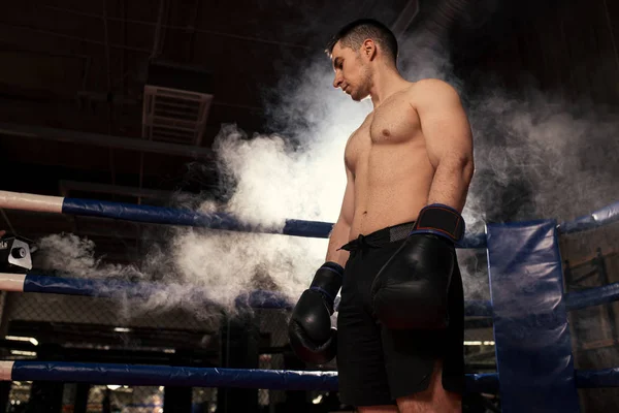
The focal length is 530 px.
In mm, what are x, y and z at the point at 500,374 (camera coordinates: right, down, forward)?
(741, 649, 2053)

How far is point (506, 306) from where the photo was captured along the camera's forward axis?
2141 millimetres

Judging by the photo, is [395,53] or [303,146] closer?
[395,53]

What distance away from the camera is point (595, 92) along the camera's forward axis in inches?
142

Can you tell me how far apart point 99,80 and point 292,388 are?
5626 millimetres

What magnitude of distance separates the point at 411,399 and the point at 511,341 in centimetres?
94

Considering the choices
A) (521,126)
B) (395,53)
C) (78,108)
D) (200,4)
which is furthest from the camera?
(78,108)

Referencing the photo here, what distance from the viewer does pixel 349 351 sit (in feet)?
4.97

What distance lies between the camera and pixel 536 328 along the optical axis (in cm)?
207

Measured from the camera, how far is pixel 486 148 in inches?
182

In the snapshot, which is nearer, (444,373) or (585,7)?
(444,373)

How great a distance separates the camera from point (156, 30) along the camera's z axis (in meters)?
5.21

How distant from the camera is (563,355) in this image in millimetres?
2016

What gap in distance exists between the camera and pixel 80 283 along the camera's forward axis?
208 cm

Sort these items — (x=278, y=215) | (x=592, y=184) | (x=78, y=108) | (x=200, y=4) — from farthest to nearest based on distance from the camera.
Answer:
(x=78, y=108) → (x=200, y=4) → (x=592, y=184) → (x=278, y=215)

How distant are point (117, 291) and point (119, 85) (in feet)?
16.6

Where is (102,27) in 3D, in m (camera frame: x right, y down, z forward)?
(-2.22, -1.92, 5.70)

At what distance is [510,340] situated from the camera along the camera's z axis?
208 cm

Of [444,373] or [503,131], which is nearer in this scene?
[444,373]

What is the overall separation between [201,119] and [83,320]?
7216mm

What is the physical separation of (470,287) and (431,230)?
15.5 feet

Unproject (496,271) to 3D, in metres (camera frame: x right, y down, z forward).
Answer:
(0.78, 0.27, 2.21)

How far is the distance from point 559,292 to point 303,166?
185 cm
